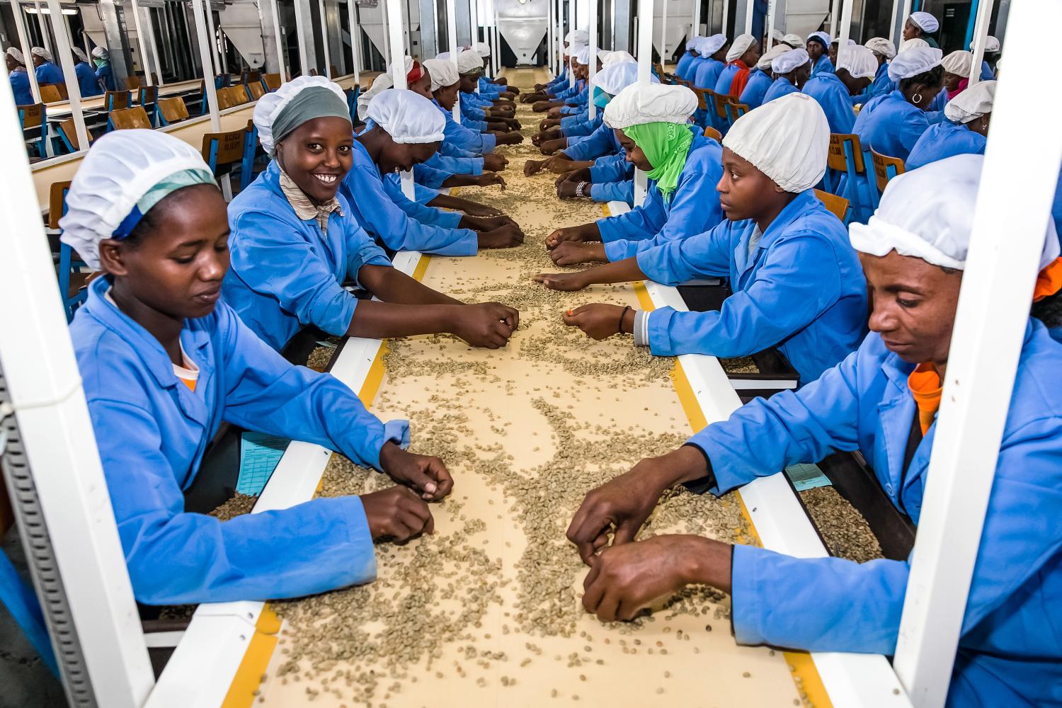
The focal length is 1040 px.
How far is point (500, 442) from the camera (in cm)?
153.7
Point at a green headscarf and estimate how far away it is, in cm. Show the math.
Pixel: (663, 151)
Opposite edges: (654, 122), (670, 200)
Size in the image = √((670 - 654)² + (200 - 122)²) = 80 px
True size ≈ 19.4 cm
Distance = focal length · true size / size in the image = 1040 · 19.4 / 80 = 252.2 cm
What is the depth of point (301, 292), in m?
1.86
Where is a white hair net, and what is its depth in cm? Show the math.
Pixel: (119, 184)
Opposite edges: (61, 239), (172, 136)
Size in the image = √((172 - 61)² + (239 - 136)²) = 151 px
True size ≈ 18.0 cm
Distance = focal length · true size / size in the image = 1040 · 18.0 / 151 = 124.0 cm
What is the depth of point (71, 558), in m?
1.01
